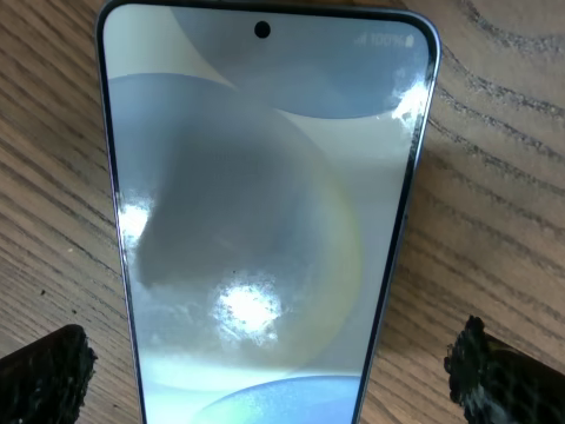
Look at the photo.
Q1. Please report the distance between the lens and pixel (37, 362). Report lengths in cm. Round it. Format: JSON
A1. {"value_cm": 8}

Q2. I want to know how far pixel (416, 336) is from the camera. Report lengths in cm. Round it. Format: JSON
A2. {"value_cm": 12}

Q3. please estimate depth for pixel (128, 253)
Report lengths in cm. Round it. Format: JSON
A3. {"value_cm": 11}

